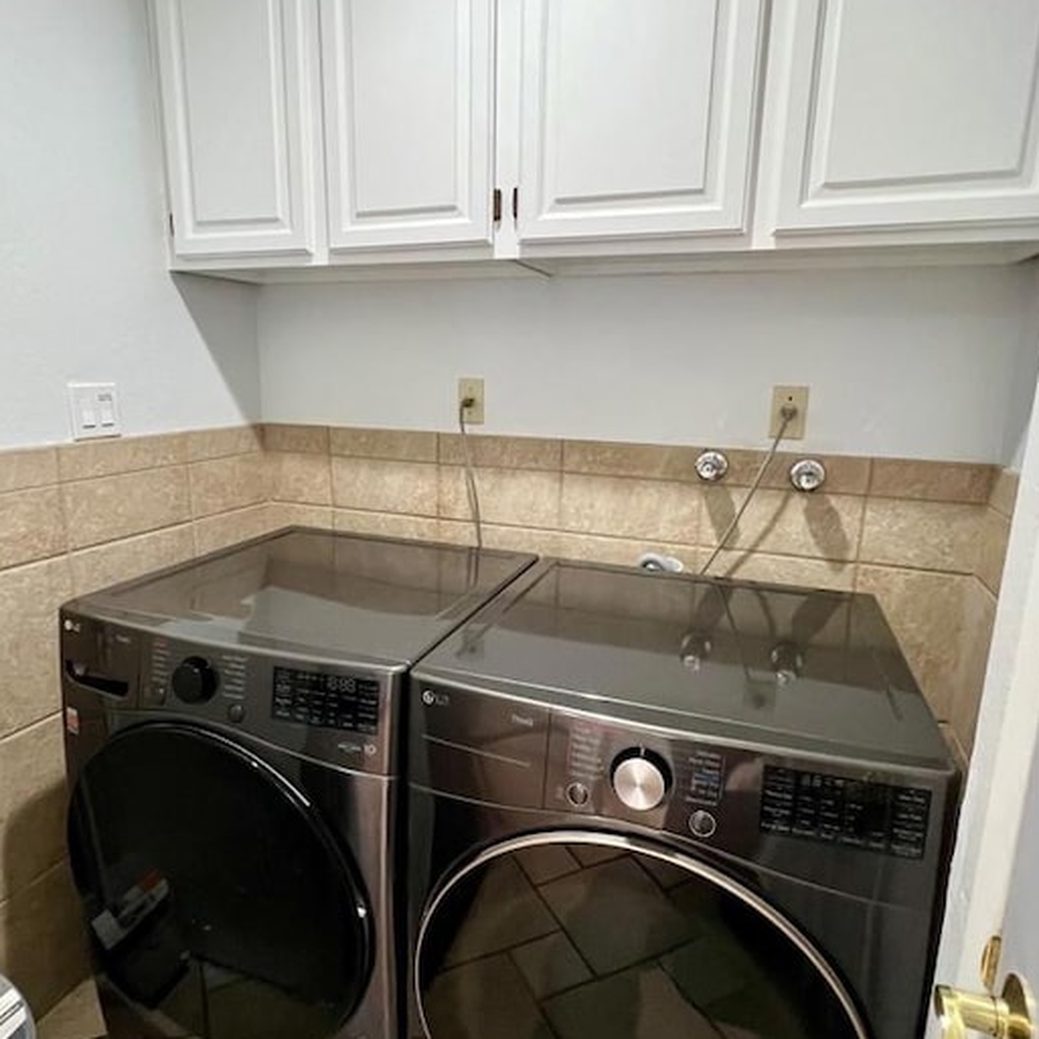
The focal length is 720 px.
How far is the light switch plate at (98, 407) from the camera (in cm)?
150.7
